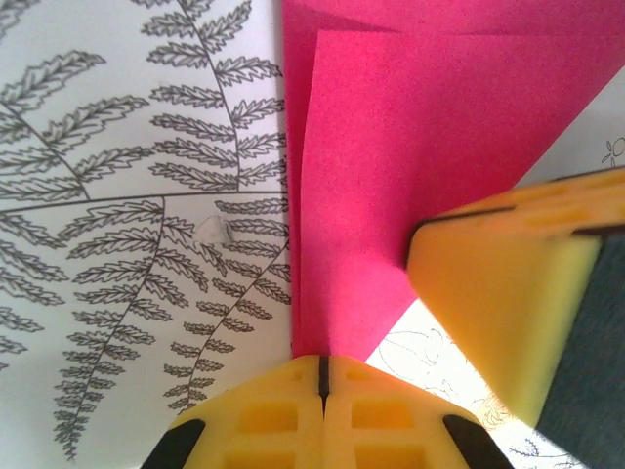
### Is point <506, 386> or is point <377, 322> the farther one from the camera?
point <377, 322>

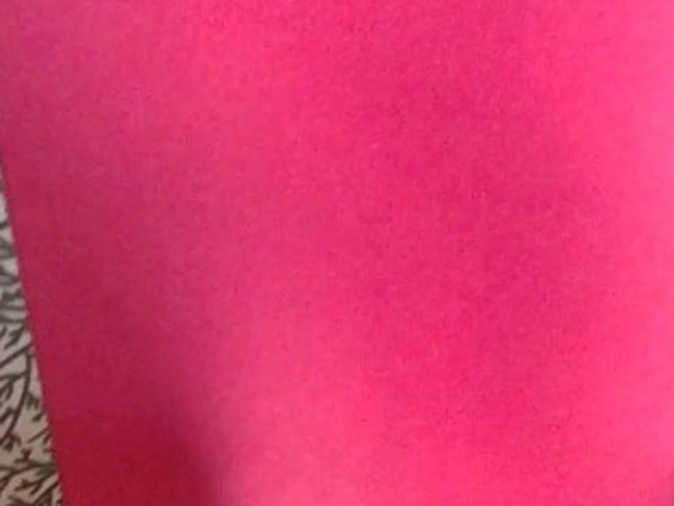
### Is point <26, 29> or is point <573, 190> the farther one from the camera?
point <573, 190>

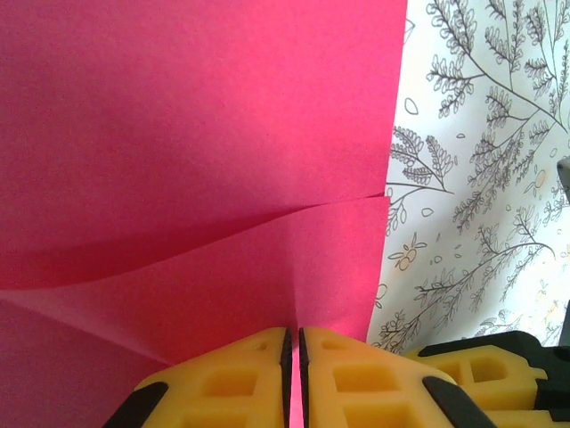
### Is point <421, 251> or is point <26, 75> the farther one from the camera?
point <421, 251>

